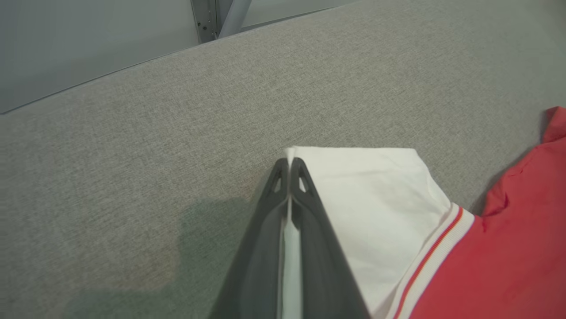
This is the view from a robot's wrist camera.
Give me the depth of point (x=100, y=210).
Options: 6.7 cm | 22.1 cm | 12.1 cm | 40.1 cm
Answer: 12.1 cm
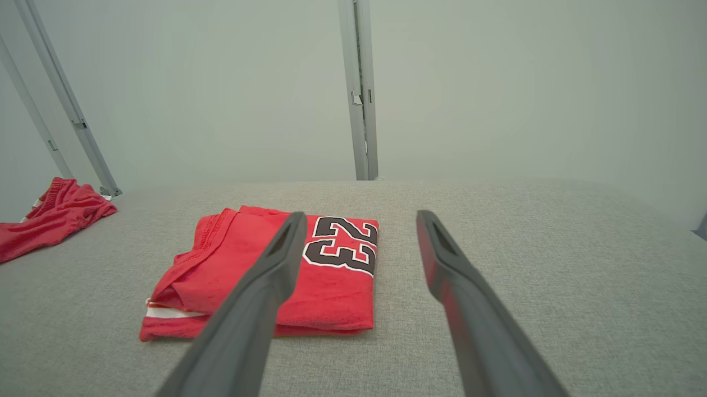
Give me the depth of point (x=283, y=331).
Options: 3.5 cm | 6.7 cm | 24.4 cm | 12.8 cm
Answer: 24.4 cm
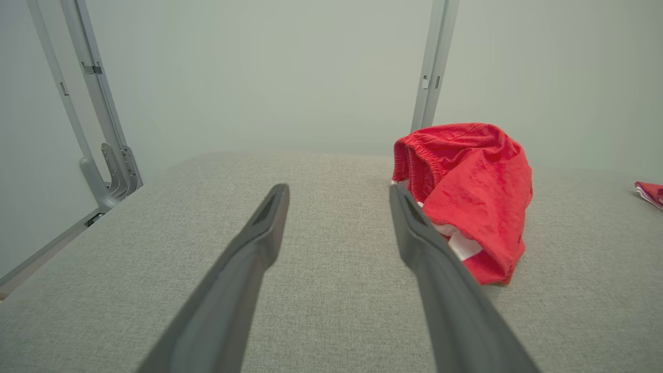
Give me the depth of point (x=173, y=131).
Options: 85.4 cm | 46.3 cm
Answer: 85.4 cm
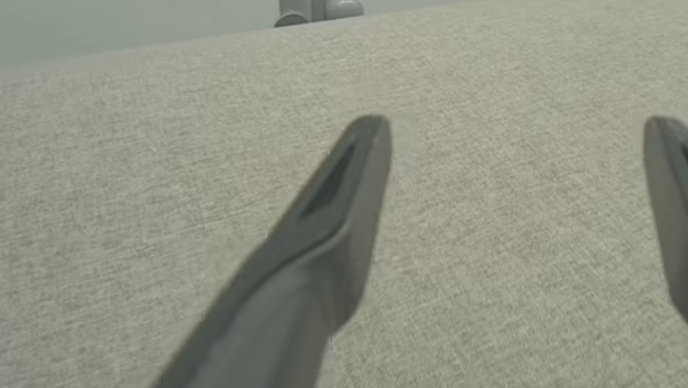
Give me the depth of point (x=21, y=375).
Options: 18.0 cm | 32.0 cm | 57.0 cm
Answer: 18.0 cm
